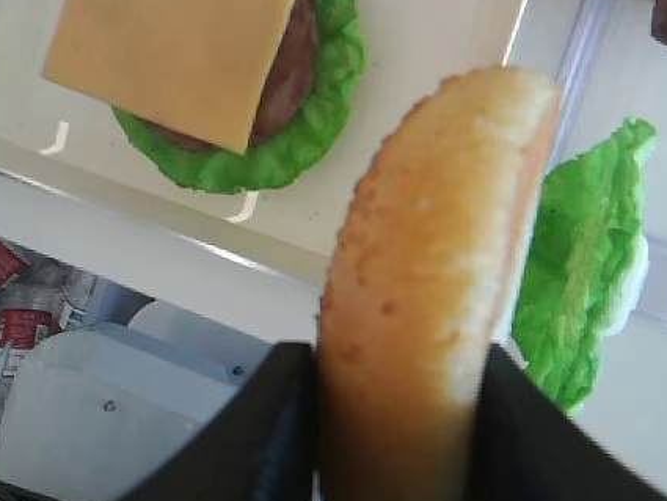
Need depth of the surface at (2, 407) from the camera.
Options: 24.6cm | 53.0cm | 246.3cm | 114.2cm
114.2cm
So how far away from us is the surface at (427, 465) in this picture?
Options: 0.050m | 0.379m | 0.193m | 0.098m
0.098m
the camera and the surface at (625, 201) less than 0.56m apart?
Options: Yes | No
Yes
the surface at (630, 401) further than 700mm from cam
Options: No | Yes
No
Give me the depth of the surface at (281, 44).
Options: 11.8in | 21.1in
11.8in
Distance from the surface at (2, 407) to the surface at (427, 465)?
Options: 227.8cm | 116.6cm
116.6cm
